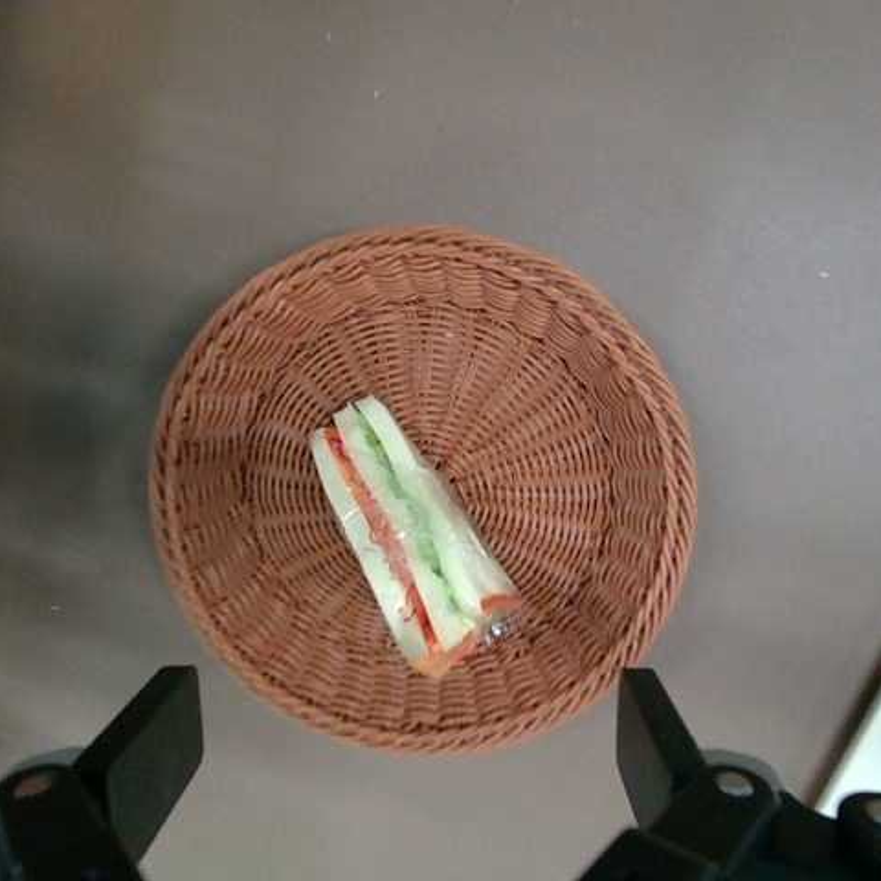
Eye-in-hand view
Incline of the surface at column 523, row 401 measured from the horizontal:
6°
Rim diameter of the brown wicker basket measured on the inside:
27.3 cm
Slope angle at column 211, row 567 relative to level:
60°
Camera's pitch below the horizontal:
77°
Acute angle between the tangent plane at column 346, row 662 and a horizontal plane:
55°
